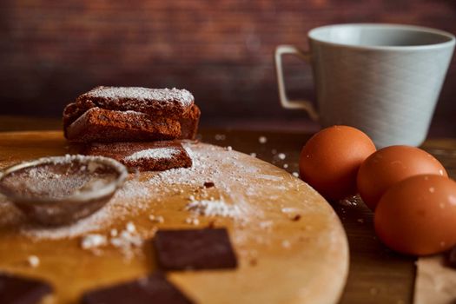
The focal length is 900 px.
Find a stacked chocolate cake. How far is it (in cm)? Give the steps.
Pixel: (135, 125)
Opposite edges: (63, 118), (195, 130)
Size in the image = sqrt((195 - 63)^2 + (130 - 118)^2) = 133 px
True size ≈ 9.1 cm
Distance = focal length * true size / size in the image = 900 * 9.1 / 133 = 61.6 cm
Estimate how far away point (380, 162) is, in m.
0.57
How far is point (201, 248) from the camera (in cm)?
48.8
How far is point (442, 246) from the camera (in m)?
0.53
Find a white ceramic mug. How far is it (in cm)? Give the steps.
Pixel: (374, 77)
Opposite edges: (277, 72), (442, 82)
Size in the image = sqrt((442 - 277)^2 + (82 - 72)^2) = 165 px
True size ≈ 12.7 cm
Distance = focal length * true size / size in the image = 900 * 12.7 / 165 = 69.3 cm
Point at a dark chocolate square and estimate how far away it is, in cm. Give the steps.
Pixel: (194, 249)
Opposite edges: (154, 247), (234, 252)
Size in the image = sqrt((234 - 154)^2 + (252 - 247)^2) = 80 px
True size ≈ 4.4 cm
Distance = focal length * true size / size in the image = 900 * 4.4 / 80 = 49.5 cm
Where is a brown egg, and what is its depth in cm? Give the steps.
Pixel: (393, 170)
Opposite edges: (357, 184), (432, 155)
Size in the image = sqrt((432 - 357)^2 + (184 - 155)^2) = 80 px
True size ≈ 5.0 cm
Distance = focal length * true size / size in the image = 900 * 5.0 / 80 = 56.2 cm
